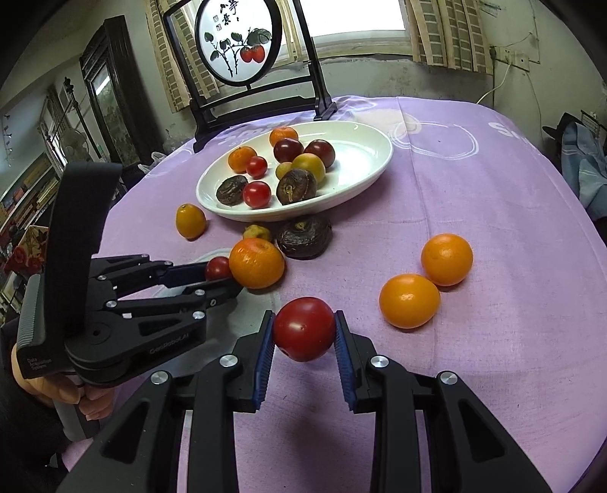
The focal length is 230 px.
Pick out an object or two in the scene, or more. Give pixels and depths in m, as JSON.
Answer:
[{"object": "white plate", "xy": [364, 152], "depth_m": 0.286}]

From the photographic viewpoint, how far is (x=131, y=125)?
41.12 inches

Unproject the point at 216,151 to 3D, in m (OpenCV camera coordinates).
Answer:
(-0.192, -0.232, 0.446)

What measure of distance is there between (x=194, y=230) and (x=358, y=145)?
0.246 meters

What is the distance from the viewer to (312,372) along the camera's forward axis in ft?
0.441

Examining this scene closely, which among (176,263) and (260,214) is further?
(176,263)

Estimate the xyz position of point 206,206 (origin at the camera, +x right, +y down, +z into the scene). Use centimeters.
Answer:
(-10.3, -5.5, 22.6)

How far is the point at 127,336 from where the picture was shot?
0.082 m

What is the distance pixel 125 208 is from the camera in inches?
15.79

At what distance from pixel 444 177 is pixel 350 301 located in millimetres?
189

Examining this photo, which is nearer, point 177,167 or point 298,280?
point 298,280

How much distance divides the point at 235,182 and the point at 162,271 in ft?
0.464

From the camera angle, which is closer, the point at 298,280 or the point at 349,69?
the point at 298,280

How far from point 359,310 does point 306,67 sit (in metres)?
1.145

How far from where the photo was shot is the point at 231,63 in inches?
15.66

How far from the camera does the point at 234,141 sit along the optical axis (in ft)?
1.496

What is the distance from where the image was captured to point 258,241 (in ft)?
0.583

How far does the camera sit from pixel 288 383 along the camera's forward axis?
5.22 inches
